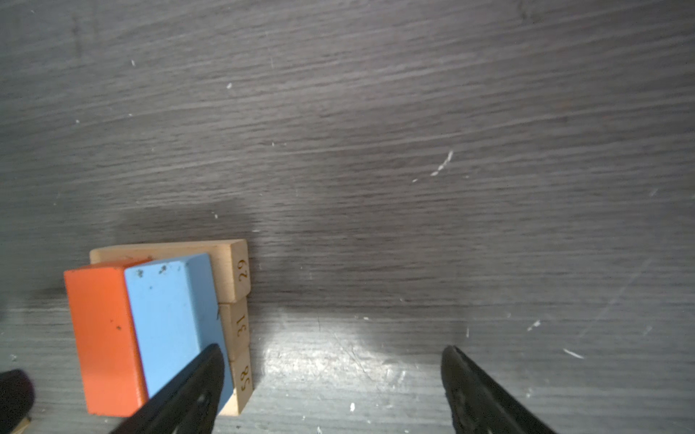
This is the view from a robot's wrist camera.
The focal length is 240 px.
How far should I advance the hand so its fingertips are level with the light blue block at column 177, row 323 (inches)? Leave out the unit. 0.3
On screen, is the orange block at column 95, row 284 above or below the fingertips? Above
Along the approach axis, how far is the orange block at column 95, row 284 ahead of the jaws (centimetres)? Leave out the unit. 1.8
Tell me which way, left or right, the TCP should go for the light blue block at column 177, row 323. left
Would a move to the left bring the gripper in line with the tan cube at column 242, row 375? Yes
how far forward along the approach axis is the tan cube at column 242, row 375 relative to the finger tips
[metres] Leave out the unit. 0.011
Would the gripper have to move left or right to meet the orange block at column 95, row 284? left
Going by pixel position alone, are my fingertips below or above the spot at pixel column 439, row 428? Above
